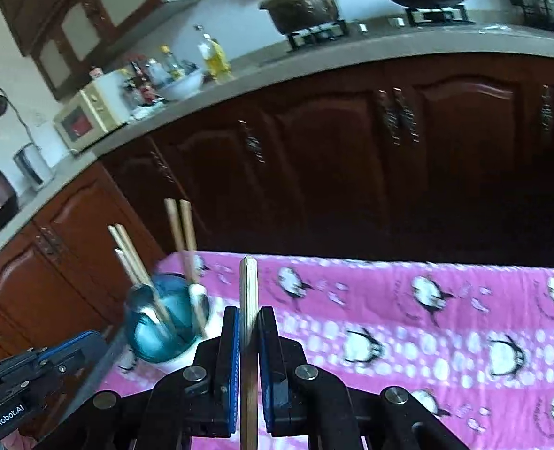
distance from point (396, 366) to point (457, 142) (metres)? Answer in a sentence.
It comes to 0.571 m.

What's the depth to point (138, 205) (metres)? Tell me briefly.
About 1.227 m.

From the camera, how far is point (396, 366) (metres)? Answer in a sentence.
It's 0.291 m away.

Point (302, 221) or point (457, 142): which one is nearer the camera? Tell me briefly.
point (457, 142)

